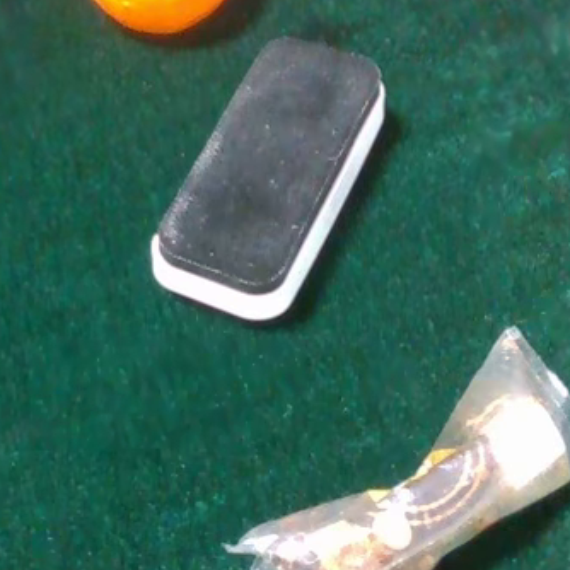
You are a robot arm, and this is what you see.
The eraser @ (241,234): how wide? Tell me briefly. The eraser @ (241,234) is approximately 6.0 centimetres in width.
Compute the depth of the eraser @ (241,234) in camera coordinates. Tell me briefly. Seen from the camera, the eraser @ (241,234) lies at a depth of 40.4 centimetres.
